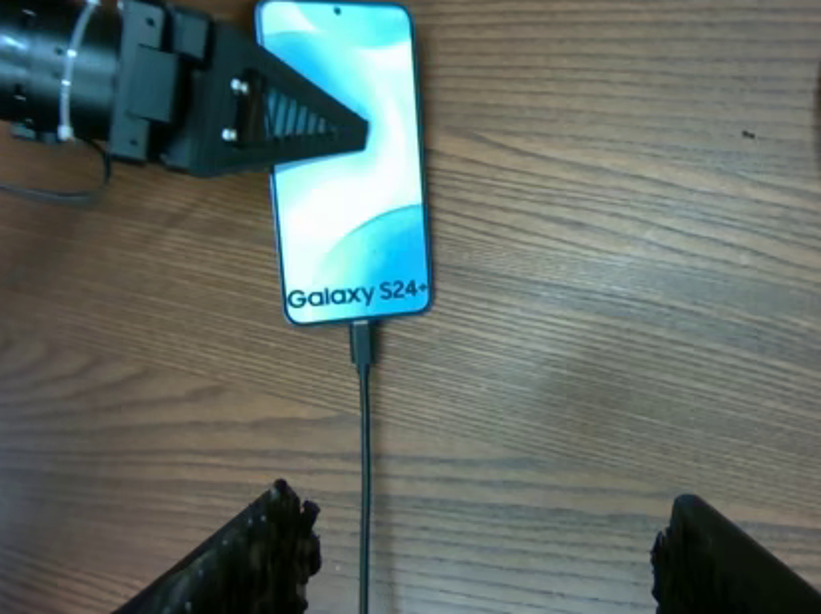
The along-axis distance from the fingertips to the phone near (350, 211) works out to 0.24 m.
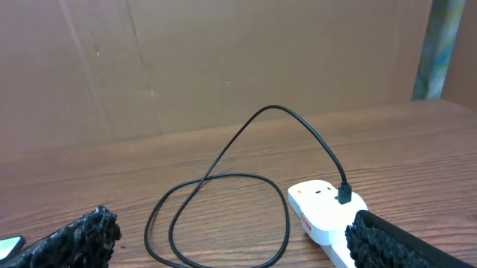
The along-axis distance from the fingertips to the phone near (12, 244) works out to 0.17 m.
